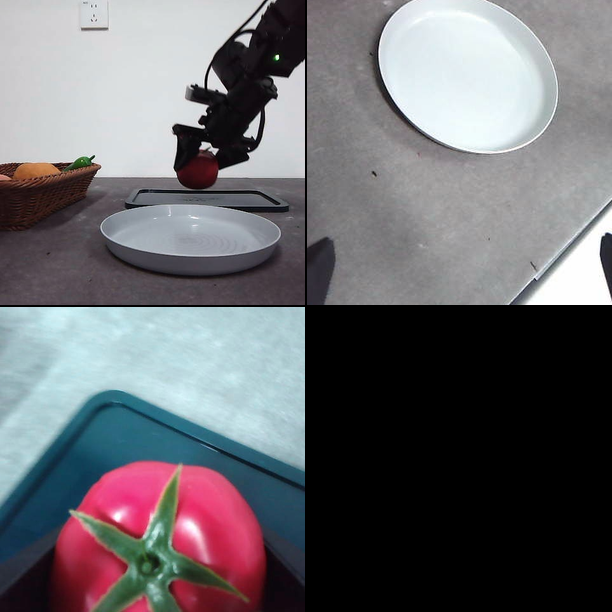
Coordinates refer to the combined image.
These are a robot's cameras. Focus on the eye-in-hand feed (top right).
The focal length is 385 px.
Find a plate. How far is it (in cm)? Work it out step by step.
Position in the image: (468, 71)
Endpoints: (401, 7), (534, 140)
Apparent size = sqrt((534 - 401)**2 + (140 - 7)**2) = 188 px
Actual size ~ 18.8 cm
Distance from the camera = focal length * actual size / apparent size = 385 * 18.8 / 188 = 38.5 cm
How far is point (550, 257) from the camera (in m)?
0.350
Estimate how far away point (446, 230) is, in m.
0.328
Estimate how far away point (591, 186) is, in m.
0.397
